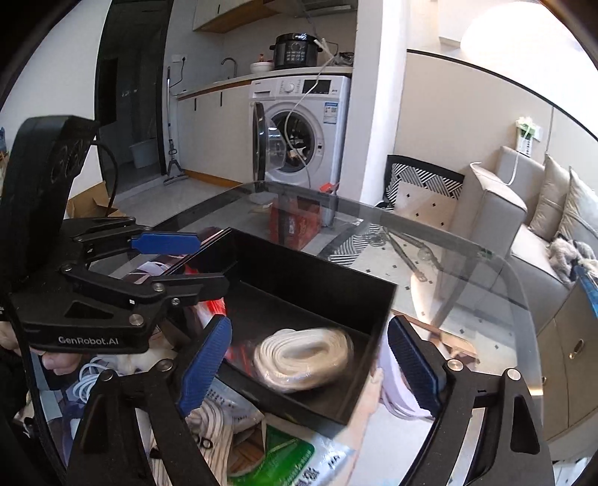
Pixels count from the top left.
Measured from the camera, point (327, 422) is 94 mm away.
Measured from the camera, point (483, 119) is 890 mm away.
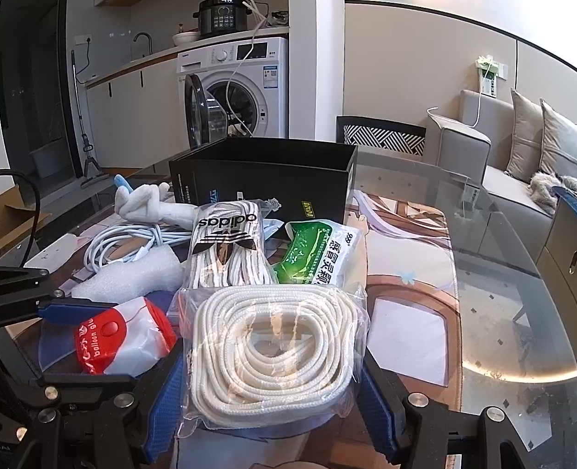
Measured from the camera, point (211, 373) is 93 mm away.
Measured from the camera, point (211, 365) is 96 mm away.
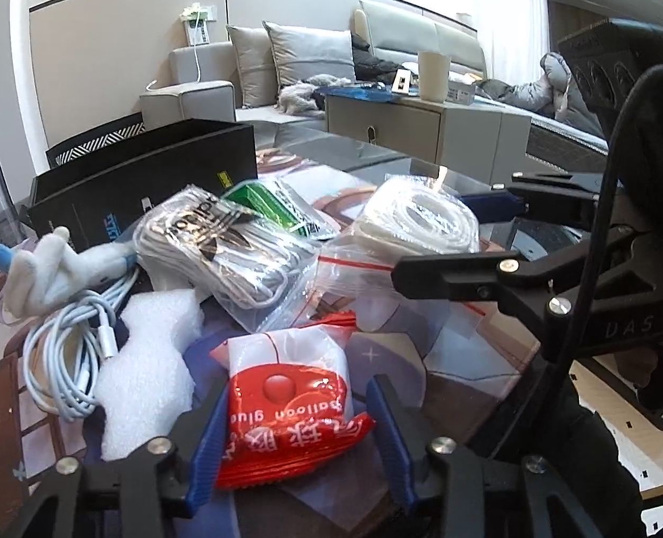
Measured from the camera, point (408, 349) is 154 mm away.
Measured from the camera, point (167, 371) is 114 mm away.
